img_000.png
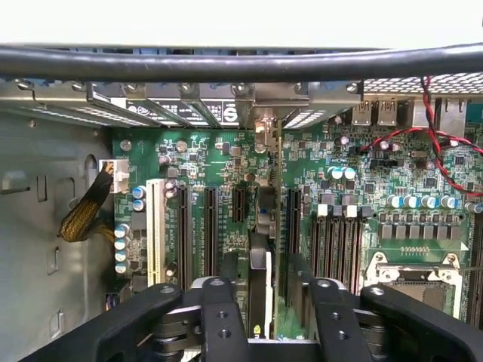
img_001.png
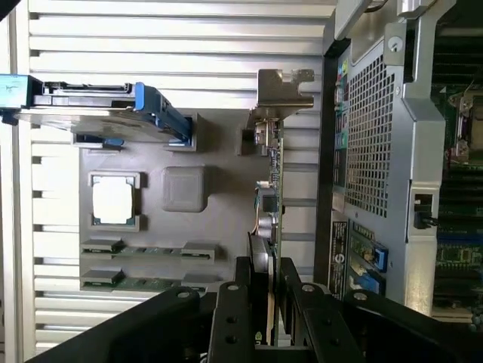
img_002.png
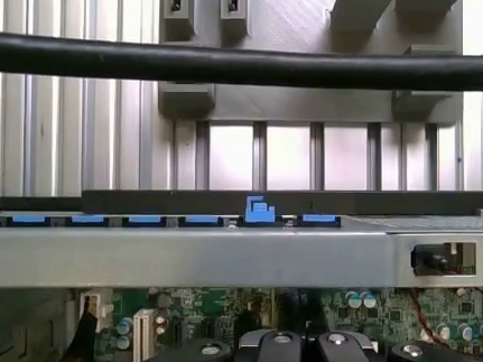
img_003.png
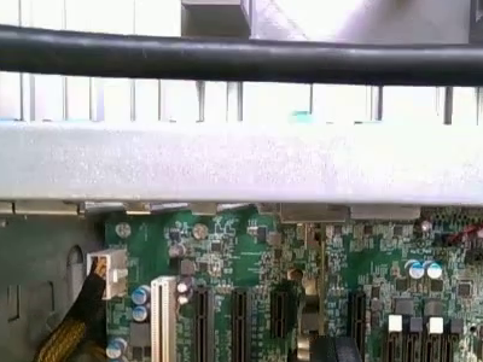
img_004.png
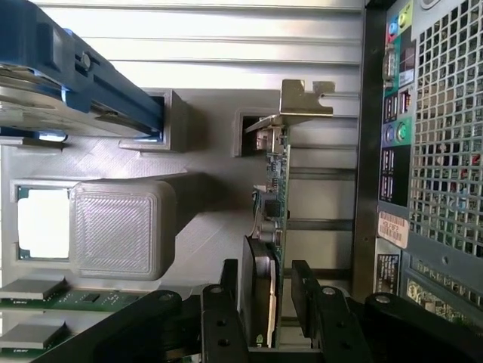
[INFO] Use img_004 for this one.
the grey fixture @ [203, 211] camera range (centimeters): 22.6
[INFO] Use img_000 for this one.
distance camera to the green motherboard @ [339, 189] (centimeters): 22.3
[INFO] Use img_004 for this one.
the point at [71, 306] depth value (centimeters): 20.7
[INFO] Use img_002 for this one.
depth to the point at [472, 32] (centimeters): 30.3
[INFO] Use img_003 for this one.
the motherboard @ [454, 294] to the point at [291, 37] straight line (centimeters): 16.6
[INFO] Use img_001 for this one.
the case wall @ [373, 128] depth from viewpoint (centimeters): 21.6
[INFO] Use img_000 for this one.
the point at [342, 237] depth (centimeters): 22.3
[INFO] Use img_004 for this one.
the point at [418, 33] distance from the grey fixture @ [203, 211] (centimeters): 17.6
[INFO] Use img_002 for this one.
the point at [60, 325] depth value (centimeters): 25.7
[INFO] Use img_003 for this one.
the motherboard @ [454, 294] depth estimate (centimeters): 23.7
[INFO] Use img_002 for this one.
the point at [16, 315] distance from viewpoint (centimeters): 21.3
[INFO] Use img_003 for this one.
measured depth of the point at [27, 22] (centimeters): 29.2
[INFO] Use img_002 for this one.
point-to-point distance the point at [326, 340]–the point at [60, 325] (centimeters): 19.4
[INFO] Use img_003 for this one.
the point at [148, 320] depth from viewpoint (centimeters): 25.6
